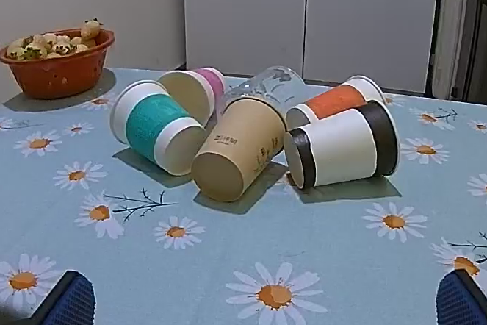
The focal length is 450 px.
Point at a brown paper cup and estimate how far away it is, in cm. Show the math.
Pixel: (244, 140)
Endpoints: (207, 196), (268, 105)
Span in the image = √((268 − 207)² + (196 − 105)²) = 110 px
Physical span ≈ 10.2 cm
Depth = focal length × physical span / span in the image = 450 × 10.2 / 110 = 41.7 cm
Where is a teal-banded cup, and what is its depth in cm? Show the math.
Pixel: (147, 120)
Endpoints: (140, 154), (175, 101)
Span in the image = √((175 − 140)² + (154 − 101)²) = 64 px
Physical span ≈ 6.1 cm
Depth = focal length × physical span / span in the image = 450 × 6.1 / 64 = 42.9 cm
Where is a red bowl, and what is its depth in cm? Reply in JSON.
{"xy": [61, 76], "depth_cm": 58.6}
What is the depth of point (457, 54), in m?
1.39
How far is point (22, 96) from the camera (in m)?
0.63
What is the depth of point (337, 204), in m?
0.40
